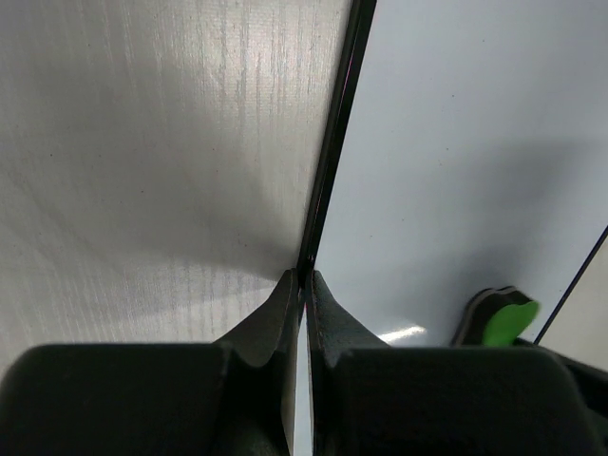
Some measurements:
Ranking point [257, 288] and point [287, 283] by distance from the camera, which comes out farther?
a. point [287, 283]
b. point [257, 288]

b. point [257, 288]

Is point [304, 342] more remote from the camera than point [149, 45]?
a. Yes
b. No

a. Yes

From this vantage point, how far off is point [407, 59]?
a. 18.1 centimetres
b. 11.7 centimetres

b. 11.7 centimetres

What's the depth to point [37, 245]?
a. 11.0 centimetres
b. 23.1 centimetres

a. 11.0 centimetres

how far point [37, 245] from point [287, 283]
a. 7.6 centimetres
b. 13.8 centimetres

a. 7.6 centimetres

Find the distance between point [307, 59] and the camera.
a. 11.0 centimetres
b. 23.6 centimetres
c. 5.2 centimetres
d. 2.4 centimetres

a. 11.0 centimetres

